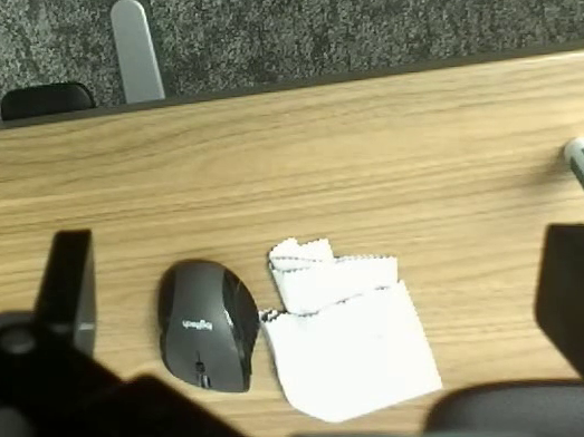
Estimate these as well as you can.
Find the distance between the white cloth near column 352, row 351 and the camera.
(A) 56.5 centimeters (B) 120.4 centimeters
(A)
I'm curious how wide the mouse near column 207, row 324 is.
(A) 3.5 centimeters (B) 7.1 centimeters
(B)
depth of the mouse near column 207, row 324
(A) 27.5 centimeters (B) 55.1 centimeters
(B)
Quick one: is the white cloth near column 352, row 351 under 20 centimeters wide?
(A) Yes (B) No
(A)
